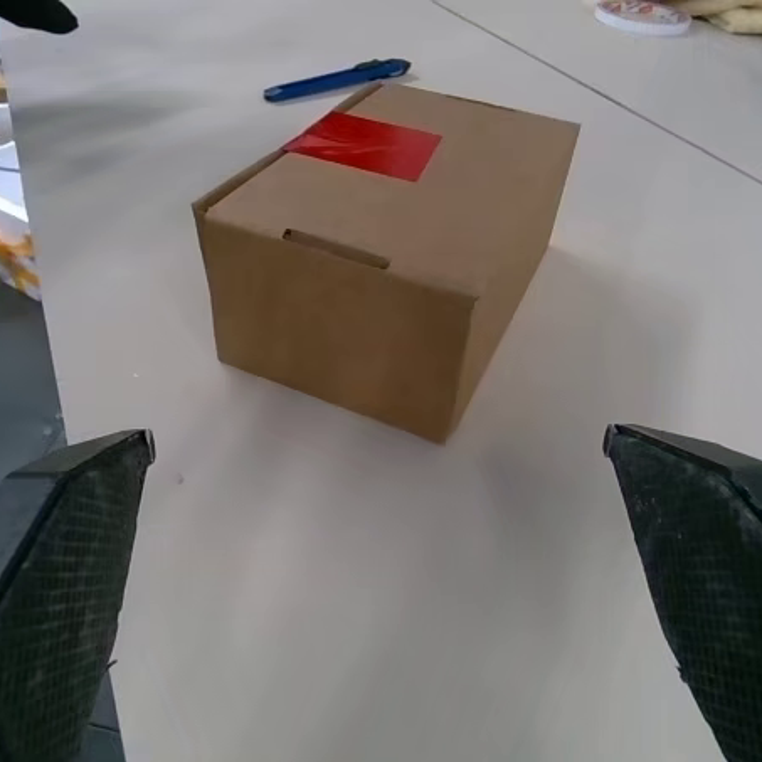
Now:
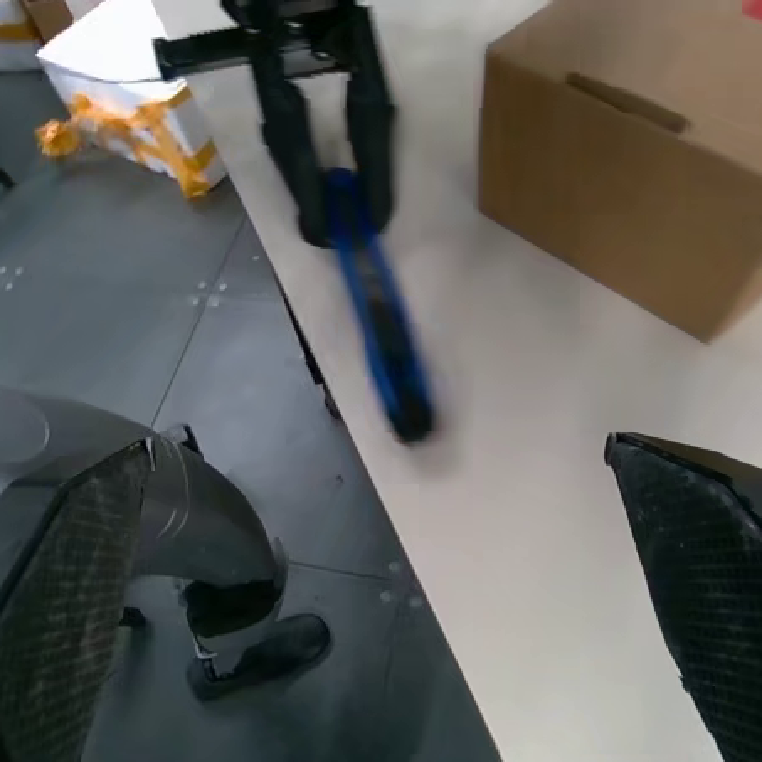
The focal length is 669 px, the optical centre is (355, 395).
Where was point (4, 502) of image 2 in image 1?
on the gripper
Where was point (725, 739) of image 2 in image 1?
on the gripper
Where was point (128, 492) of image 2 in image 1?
on the gripper
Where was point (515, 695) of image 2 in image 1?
out of view
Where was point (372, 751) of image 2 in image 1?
out of view
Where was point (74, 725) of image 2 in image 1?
on the gripper
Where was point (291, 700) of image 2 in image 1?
out of view
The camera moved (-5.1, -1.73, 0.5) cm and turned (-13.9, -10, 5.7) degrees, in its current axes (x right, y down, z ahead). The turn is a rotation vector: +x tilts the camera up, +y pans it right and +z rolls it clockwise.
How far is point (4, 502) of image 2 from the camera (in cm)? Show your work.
Match in image 1: it moves with the camera, so can't triangulate
Estimated depth ≈ 7.3 cm
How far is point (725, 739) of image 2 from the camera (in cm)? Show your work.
Match in image 1: it moves with the camera, so can't triangulate
Estimated depth ≈ 7.3 cm
